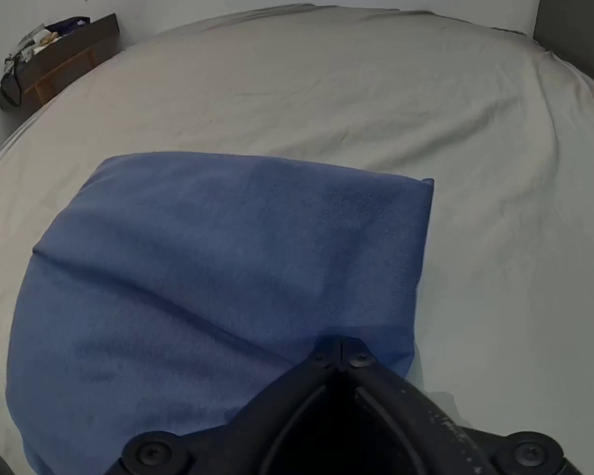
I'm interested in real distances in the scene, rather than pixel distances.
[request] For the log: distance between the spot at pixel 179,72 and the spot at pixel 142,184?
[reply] 426 mm or so.
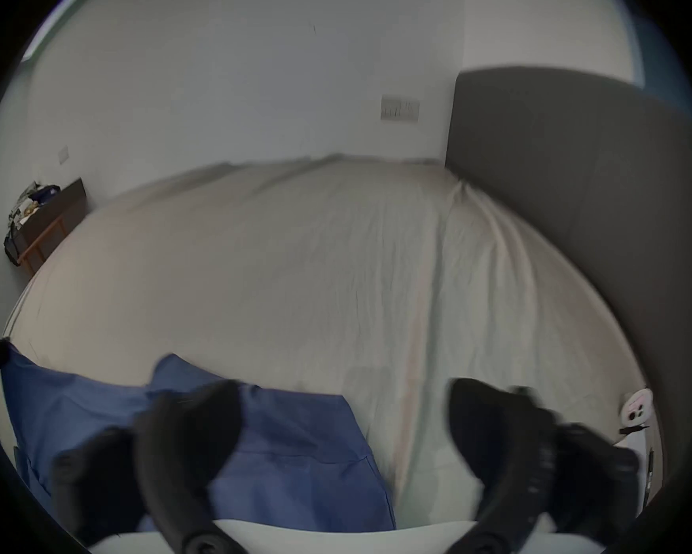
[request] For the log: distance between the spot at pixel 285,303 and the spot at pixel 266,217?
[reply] 251 mm or so.
